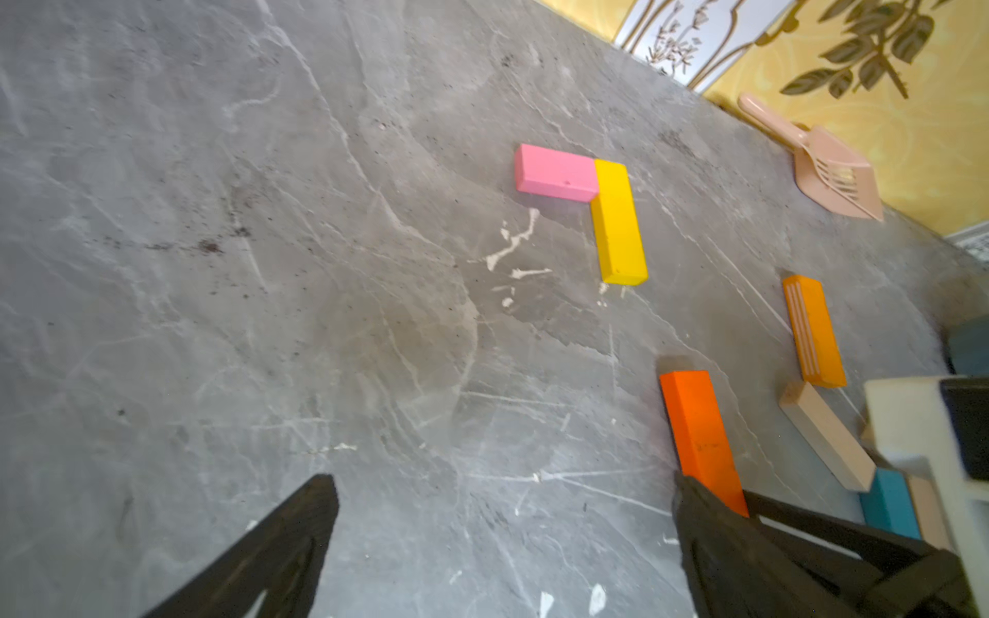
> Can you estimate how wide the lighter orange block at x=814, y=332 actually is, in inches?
About 1.3 inches across.
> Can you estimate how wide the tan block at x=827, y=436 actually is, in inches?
About 1.1 inches across.
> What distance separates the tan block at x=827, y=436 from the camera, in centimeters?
The tan block at x=827, y=436 sits about 25.1 centimeters away.
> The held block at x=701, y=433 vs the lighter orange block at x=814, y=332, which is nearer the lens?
The held block is closest.
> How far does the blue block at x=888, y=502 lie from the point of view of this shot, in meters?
0.242 meters, roughly.
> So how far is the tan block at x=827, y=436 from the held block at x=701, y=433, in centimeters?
approx 12.5 centimeters
